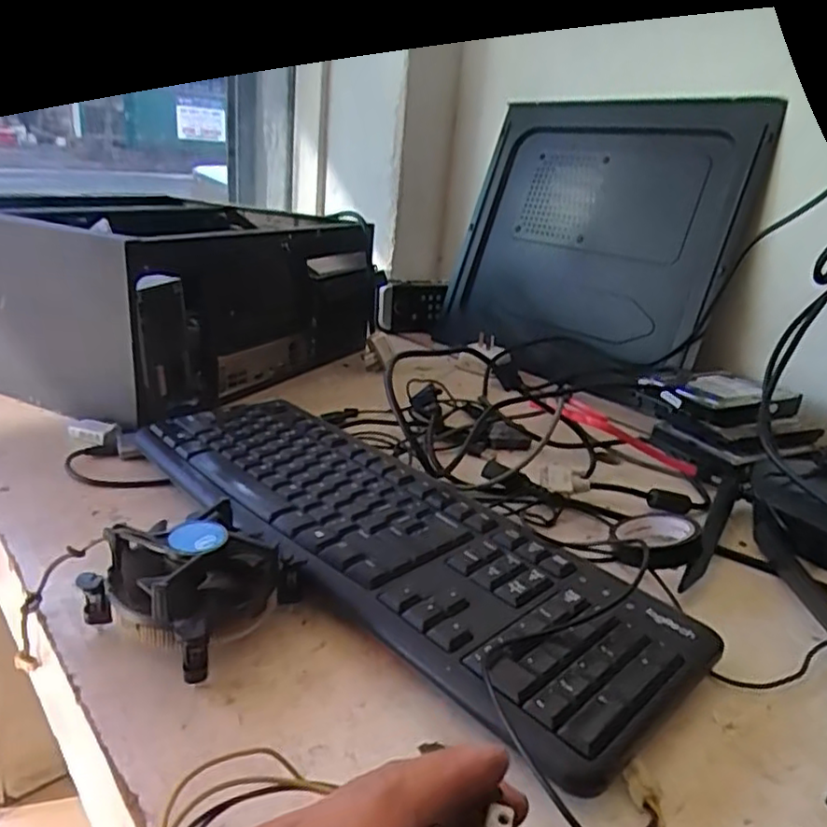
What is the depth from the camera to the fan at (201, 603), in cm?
35.8
